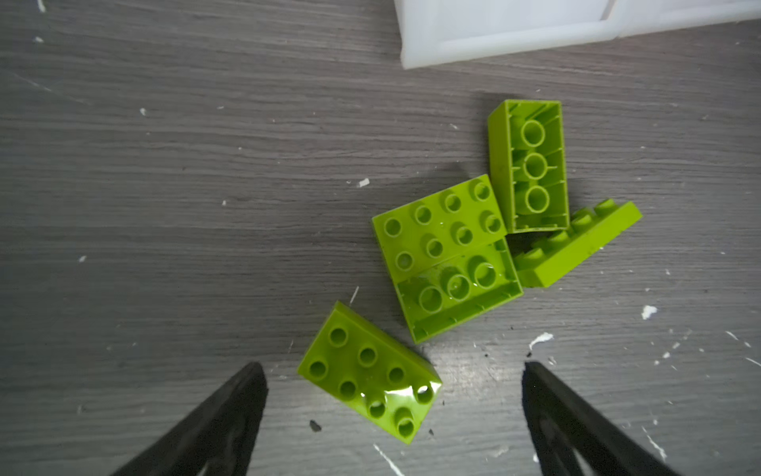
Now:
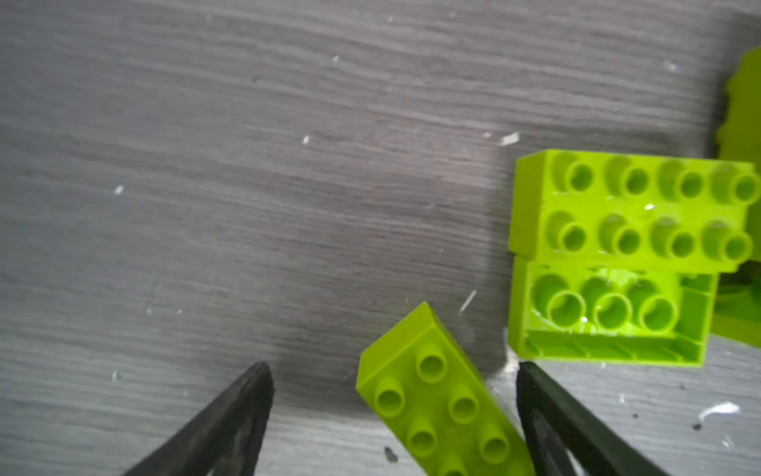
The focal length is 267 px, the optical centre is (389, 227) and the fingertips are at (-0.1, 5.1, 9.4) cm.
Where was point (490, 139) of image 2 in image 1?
[351, 185]
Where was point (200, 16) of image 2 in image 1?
[142, 133]
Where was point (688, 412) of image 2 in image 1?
[521, 345]
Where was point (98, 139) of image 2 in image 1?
[64, 224]
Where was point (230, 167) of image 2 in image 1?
[170, 230]
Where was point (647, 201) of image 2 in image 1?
[437, 221]
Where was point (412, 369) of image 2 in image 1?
[327, 342]
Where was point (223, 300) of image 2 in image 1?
[170, 328]
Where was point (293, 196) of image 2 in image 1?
[219, 242]
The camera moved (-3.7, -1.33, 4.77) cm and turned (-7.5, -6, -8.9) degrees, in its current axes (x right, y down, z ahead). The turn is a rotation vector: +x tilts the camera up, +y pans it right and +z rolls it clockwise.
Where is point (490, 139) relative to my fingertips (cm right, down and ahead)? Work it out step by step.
Match in image 1: (351, 185)
Lens distortion: small
Without the rotation = (351, 185) rotated by (7.5, 6, 8.9) degrees = (388, 145)
Shift in x = 388 - 490 = -102 px
Pixels from centre = 388 - 389 = -1 px
Depth = (focal length · move right - pixels from centre · move ahead) / shift = (267 · (-3.7) - (-1) · 4.77) / (-102) = (-987.9 - (-4.77)) / (-102) = -983.13 / (-102) = 9.6 cm
Right of the camera ≈ 3.6 cm
Down from the camera ≈ -3.0 cm
From the fingertips = (right, down, depth) - fingertips = (3.6, -3.0, 9.6) - (-0.1, 5.1, 9.4) = (3.7, -8.1, 0.2) cm
Between the fingers? no
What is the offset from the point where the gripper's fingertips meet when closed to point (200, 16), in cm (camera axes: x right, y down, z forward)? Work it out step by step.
Match in image 1: (142, 133)
Lens distortion: small, but non-square pixels can throw off triangulation
Estimated depth ≈ 8.9 cm
Right of the camera ≈ -6.4 cm
Down from the camera ≈ -6.6 cm
From the fingertips = (right, down, depth) - fingertips = (-6.4, -6.6, 8.9) - (-0.1, 5.1, 9.4) = (-6.3, -11.7, -0.5) cm
Between the fingers? no
